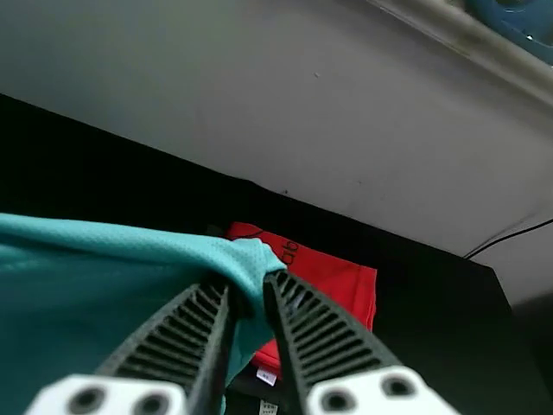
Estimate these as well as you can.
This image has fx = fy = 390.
[request] Depth of the spot at (384, 33) from the viewer?
[reply] 35.6 centimeters
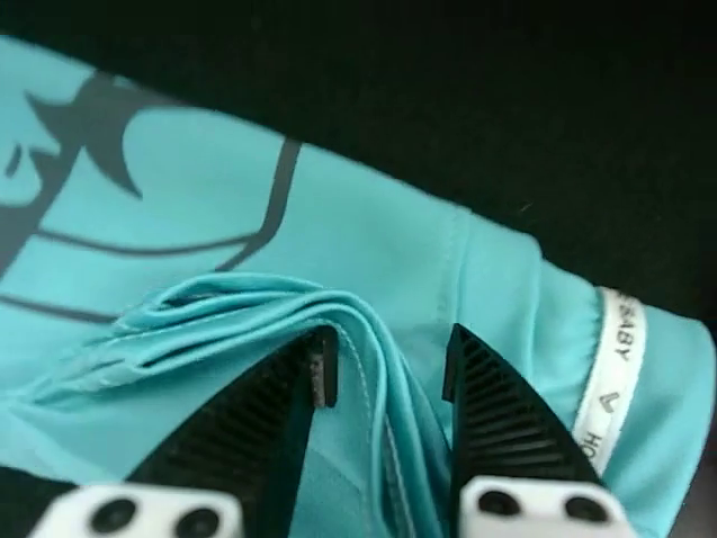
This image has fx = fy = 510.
[request] Depth of the spot at (216, 512) from the viewer?
[reply] 7.4 centimeters
